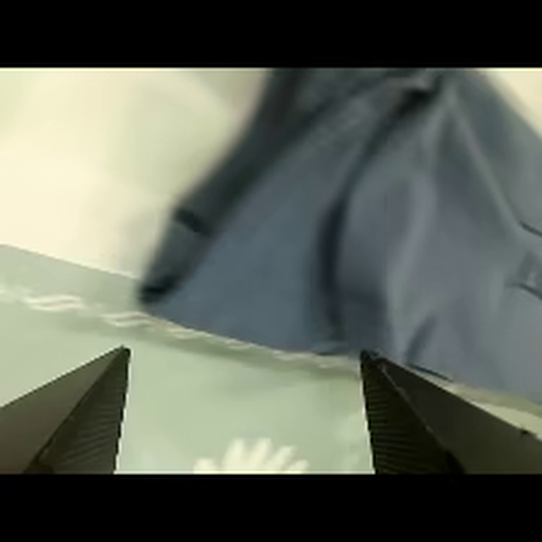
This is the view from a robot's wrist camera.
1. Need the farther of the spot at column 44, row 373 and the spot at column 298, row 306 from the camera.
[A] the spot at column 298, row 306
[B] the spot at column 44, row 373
A
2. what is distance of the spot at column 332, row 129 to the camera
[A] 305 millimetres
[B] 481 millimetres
A
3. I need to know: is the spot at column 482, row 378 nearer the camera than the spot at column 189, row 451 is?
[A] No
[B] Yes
A
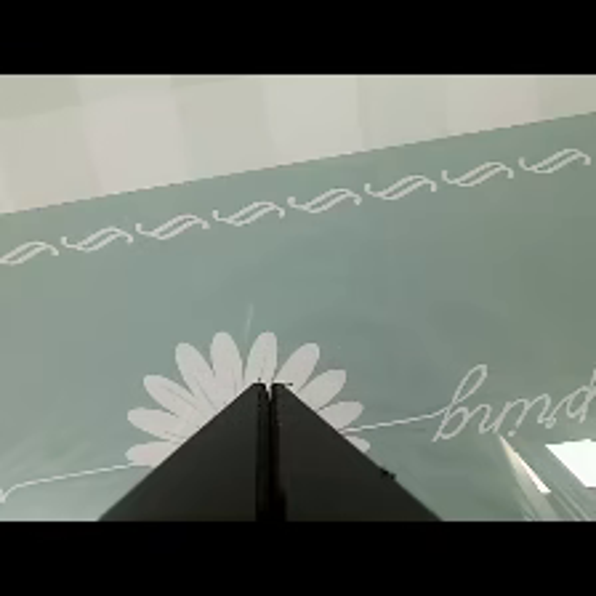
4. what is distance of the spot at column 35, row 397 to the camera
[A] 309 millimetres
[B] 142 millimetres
A
